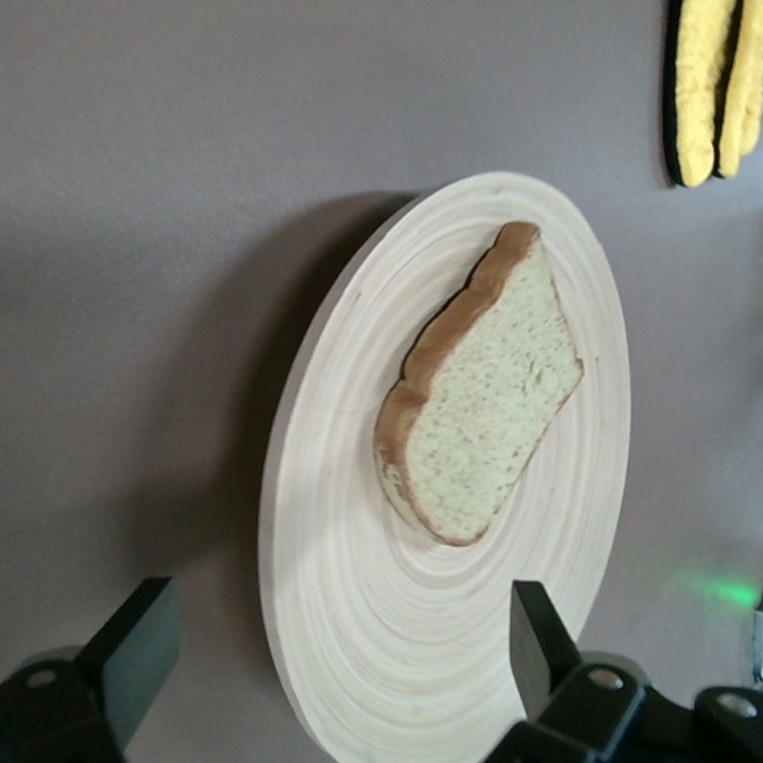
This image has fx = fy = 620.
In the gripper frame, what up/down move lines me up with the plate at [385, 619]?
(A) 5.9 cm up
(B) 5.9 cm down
(B)
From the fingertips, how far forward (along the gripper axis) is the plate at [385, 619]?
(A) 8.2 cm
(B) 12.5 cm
(B)
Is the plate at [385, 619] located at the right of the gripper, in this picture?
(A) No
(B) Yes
(B)
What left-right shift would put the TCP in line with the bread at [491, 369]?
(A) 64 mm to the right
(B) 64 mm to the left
(A)
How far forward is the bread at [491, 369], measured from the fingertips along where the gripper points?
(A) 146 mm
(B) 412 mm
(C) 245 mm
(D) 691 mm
(A)
